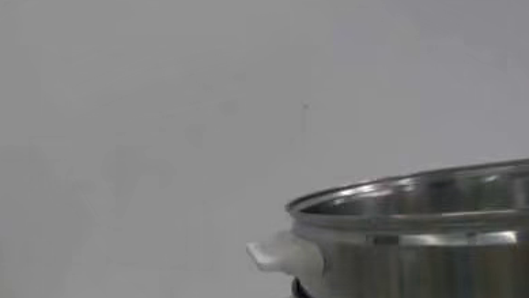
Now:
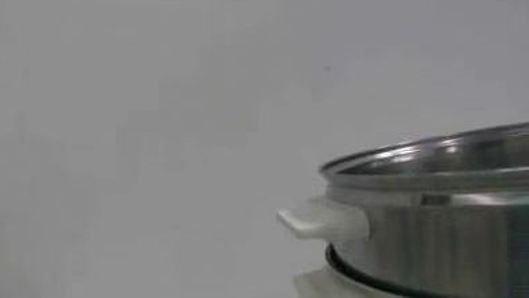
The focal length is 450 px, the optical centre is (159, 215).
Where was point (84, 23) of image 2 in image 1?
[79, 57]
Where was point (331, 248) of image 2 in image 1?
[296, 282]
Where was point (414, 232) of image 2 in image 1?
[367, 267]
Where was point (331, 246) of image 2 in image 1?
[296, 280]
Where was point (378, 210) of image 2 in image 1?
[332, 247]
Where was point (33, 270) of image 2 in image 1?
[25, 292]
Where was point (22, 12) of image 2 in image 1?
[20, 46]
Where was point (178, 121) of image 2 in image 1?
[167, 150]
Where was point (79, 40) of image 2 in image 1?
[74, 72]
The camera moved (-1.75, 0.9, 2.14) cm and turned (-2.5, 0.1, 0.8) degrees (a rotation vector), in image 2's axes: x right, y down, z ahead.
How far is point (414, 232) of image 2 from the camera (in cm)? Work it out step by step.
Match in image 1: (367, 267)
Lens distortion: small
Without the rotation = (367, 267) rotated by (2.5, -0.1, -0.8) degrees = (366, 244)
Disparity in x = 366 − 414 = -48 px
Pixels from centre = 366 − 159 = 207 px
Depth = (focal length × move right − pixels from centre × move ahead) / disparity = (450 × (-1.75) − 207 × 2.14) / (-48) = (-787.5 − 442.98) / (-48) = -1230.48 / (-48) = 25.6 cm
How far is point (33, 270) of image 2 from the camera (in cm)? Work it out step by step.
Match in image 1: (25, 292)
Lens distortion: small
Without the rotation = (25, 292) rotated by (2.5, -0.1, -0.8) degrees = (26, 274)
Disparity in x = 26 − 33 = -7 px, too small to triangulate
Estimated depth ≈ 69.8 cm
